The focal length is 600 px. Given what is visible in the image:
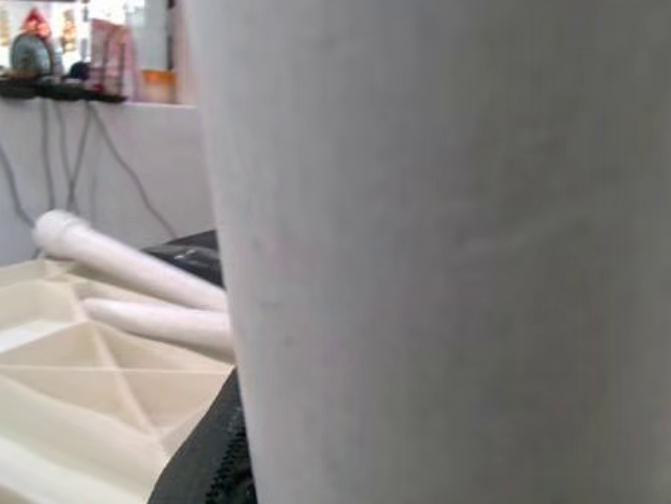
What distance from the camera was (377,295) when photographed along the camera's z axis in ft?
0.176

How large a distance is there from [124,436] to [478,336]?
0.314m

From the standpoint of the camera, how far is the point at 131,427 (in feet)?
1.091

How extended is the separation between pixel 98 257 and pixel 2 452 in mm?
278

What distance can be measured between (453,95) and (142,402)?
352 millimetres

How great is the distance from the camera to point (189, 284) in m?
0.530

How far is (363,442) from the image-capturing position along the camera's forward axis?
5.7 centimetres

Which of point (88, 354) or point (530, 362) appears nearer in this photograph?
point (530, 362)

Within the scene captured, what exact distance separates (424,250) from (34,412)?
1.151 feet

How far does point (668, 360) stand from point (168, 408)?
0.347 m

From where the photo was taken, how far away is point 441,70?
1.90 inches

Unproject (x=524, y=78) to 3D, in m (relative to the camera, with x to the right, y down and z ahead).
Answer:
(0.015, -0.014, 0.047)

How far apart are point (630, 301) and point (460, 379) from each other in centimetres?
1.6

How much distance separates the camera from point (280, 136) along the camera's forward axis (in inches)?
2.12

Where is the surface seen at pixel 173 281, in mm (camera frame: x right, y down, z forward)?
(-141, 26, 535)

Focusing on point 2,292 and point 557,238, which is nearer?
point 557,238

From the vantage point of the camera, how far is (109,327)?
1.510ft

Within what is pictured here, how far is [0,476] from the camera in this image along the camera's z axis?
29.4 cm

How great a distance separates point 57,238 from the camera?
0.594m

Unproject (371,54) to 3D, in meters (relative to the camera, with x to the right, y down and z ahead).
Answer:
(0.003, -0.016, 0.049)

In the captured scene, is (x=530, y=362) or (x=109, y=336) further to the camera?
(x=109, y=336)
